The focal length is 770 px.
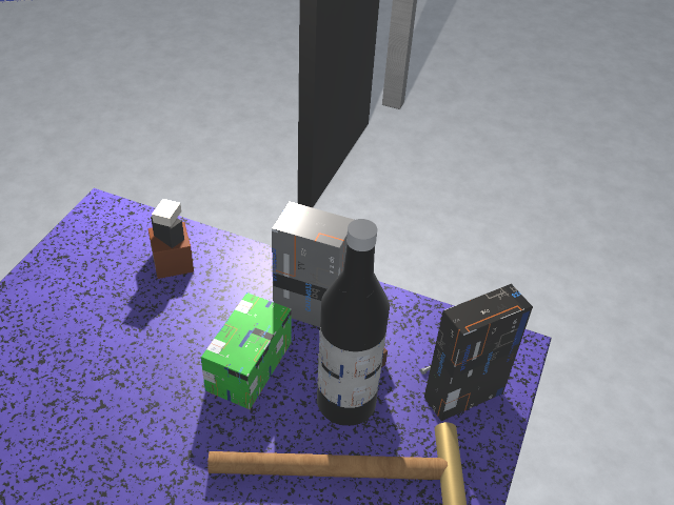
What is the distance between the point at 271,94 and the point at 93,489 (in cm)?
211.4

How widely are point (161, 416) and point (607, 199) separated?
6.198 feet

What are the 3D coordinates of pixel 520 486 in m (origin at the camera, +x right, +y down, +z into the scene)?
(0.411, 0.525, 1.740)

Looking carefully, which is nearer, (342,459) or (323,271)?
(342,459)

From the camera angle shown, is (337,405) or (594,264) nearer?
(337,405)

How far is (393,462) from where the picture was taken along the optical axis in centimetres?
89.5

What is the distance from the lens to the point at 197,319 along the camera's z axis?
106.5 cm

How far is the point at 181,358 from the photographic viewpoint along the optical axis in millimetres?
1017

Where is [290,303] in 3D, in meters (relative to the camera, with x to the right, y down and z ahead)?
(-0.065, 0.070, 1.053)

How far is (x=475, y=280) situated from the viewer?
2.186 metres

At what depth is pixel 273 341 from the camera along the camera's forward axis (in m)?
0.964

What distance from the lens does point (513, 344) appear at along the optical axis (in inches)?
36.25

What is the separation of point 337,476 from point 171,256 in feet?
1.318

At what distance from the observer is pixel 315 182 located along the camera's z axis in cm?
231.4

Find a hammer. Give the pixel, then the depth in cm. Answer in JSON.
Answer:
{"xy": [357, 465], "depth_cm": 89.1}

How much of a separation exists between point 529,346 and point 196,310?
0.463 meters

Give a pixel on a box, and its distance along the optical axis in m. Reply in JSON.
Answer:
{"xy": [246, 350], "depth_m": 0.940}

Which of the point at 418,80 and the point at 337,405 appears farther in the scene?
the point at 418,80

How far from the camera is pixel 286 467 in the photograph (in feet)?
2.910

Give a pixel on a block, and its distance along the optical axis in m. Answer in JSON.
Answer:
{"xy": [169, 233], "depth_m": 1.066}
